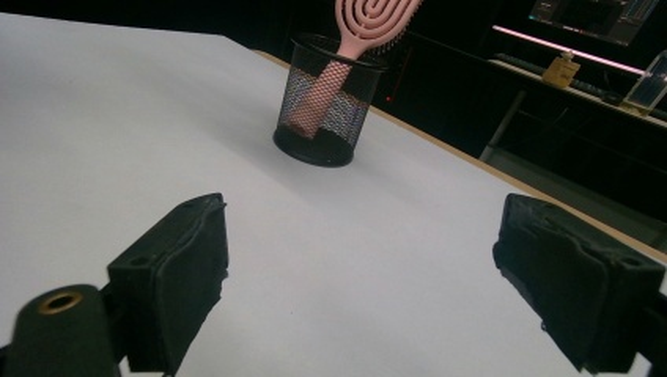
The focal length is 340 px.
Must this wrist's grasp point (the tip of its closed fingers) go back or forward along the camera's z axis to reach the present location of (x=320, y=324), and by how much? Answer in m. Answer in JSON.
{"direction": "forward", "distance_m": 0.061}

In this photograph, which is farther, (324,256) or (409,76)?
(409,76)

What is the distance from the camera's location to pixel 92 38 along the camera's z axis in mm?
430

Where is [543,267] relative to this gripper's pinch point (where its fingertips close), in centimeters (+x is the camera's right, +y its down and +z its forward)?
(4.1, 1.2, -3.3)

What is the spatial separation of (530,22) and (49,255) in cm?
173.4

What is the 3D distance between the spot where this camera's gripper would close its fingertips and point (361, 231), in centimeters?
14.2

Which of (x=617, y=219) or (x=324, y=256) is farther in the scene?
(x=617, y=219)

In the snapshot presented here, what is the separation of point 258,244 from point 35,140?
170mm

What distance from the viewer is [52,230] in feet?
0.568

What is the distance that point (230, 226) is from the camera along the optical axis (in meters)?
0.215

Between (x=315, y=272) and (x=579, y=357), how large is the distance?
147 millimetres

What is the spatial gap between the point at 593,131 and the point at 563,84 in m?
0.502

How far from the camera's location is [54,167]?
21.2 centimetres

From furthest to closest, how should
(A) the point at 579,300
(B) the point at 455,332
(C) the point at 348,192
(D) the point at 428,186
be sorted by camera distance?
1. (D) the point at 428,186
2. (C) the point at 348,192
3. (B) the point at 455,332
4. (A) the point at 579,300

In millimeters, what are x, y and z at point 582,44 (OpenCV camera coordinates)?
(987, -568, 1339)

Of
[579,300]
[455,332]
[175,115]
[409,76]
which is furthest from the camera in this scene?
[409,76]

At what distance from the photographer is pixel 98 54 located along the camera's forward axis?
1.290 feet

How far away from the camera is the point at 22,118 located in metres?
0.245

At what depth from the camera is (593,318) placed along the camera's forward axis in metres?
0.067

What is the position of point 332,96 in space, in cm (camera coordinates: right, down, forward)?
(0.0, -7.7, 28.8)

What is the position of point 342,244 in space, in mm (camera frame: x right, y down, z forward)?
(6, 38, 233)

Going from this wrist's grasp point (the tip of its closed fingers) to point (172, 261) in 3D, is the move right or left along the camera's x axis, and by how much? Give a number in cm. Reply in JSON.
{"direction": "left", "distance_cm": 3.8}

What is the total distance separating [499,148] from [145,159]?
169.7 centimetres

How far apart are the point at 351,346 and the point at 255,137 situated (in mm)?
224

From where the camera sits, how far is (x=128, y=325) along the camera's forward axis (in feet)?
0.200

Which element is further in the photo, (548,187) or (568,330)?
(548,187)

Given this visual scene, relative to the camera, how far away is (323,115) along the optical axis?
0.975 ft
